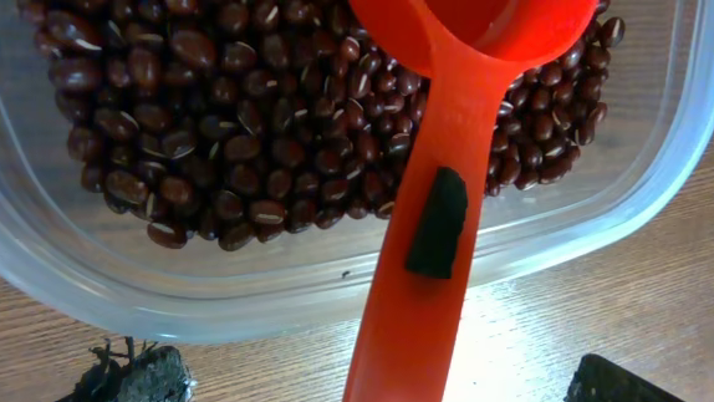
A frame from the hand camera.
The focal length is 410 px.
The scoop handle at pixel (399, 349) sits 0.028 m from the gripper's fingertips.
